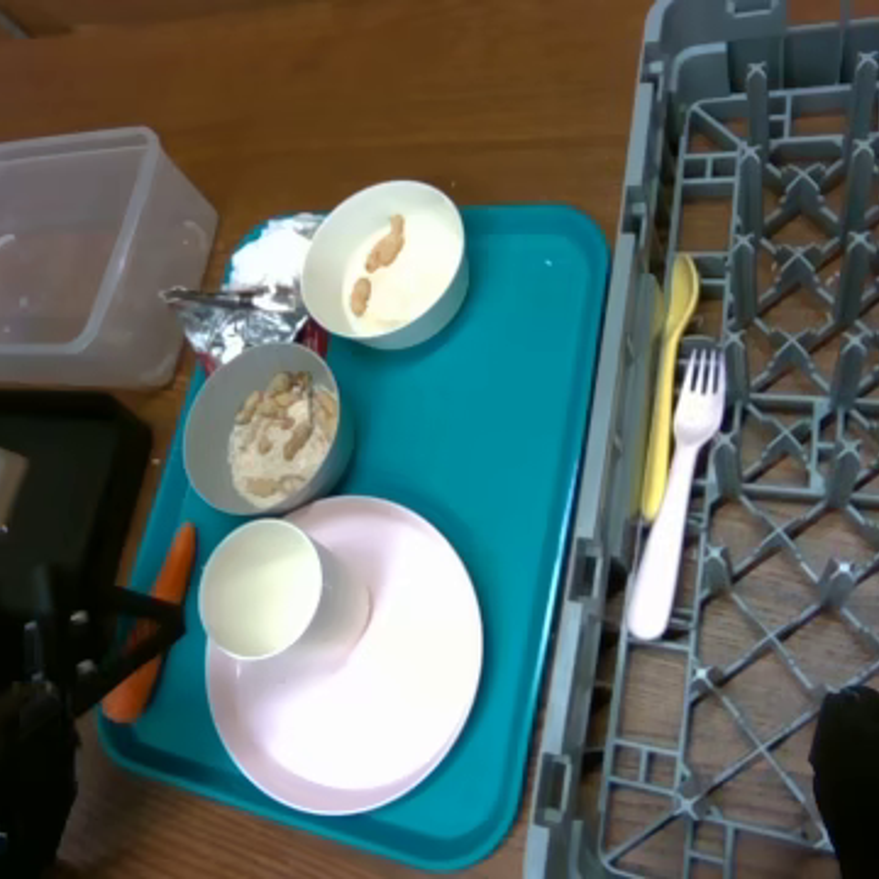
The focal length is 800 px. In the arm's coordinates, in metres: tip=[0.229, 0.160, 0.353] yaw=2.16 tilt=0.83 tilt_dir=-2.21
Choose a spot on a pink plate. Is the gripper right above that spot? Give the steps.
Pink plate: at (338, 736)
Going straight down, the gripper lands at: (678, 721)
Error right in the image ≈ -0.200 m
Error up in the image ≈ -0.009 m
Image right, in the arm's axes = (cos(yaw), sin(yaw)) = (cos(2.16), sin(2.16)) = (-0.556, 0.831)
Image up, in the arm's axes = (-sin(yaw), cos(yaw)) = (-0.831, -0.556)
Move = error right × image right + error up × image up = -0.200 × (-0.556, 0.831) + (-0.009) × (-0.831, -0.556) = (0.119, -0.161) m
New position = tip + move = (0.229, 0.160) + (0.119, -0.161) = (0.348, -0.001) m
Length of the move = √(0.119² + (-0.161)²) = 0.200 m
Lined up (within 0.02 m)? 0.200 ≥ 0.02, so no
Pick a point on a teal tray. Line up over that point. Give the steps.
Teal tray: at (474, 401)
Going straight down, the gripper lands at: (678, 721)
Error right in the image ≈ -0.113 m
Error up in the image ≈ 0.196 m
Image right, in the arm's axes = (cos(yaw), sin(yaw)) = (cos(2.16), sin(2.16)) = (-0.556, 0.831)
Image up, in the arm's axes = (-sin(yaw), cos(yaw)) = (-0.831, -0.556)
Move = error right × image right + error up × image up = -0.113 × (-0.556, 0.831) + 0.196 × (-0.831, -0.556) = (-0.100, -0.203) m
New position = tip + move = (0.229, 0.160) + (-0.100, -0.203) = (0.129, -0.043) m
Length of the move = √((-0.100)² + (-0.203)²) = 0.226 m
Already lined up (within 0.02 m)? 0.226 ≥ 0.02, so no
